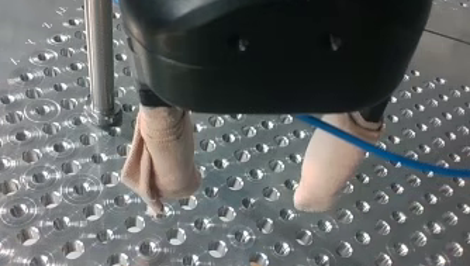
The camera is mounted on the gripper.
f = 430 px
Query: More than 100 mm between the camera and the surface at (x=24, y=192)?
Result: yes
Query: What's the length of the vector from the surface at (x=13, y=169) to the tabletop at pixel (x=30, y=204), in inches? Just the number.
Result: 0.9
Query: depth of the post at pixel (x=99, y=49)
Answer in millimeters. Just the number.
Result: 201
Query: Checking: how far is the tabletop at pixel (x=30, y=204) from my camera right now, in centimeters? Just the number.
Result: 19.3
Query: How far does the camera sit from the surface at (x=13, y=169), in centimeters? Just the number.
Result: 20.3
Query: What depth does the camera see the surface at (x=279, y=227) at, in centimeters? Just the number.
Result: 21.2
